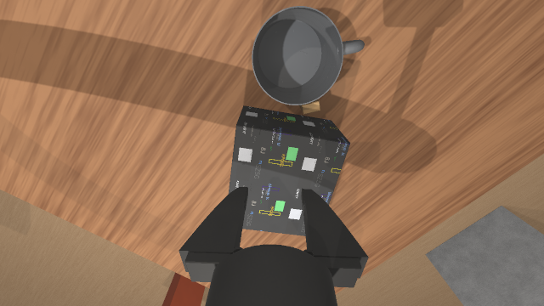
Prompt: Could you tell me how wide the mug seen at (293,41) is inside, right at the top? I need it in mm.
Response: 81mm.

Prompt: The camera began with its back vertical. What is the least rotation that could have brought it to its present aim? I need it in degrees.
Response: 64°.

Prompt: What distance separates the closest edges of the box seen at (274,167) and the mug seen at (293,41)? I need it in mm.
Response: 30mm.

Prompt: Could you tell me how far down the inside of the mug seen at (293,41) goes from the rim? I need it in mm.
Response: 75mm.

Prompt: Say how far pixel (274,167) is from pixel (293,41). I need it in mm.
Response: 149mm.

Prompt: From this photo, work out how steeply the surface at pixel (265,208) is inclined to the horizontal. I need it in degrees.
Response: 0°.

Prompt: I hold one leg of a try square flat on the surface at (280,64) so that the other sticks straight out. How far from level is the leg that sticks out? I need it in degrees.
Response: 90°.

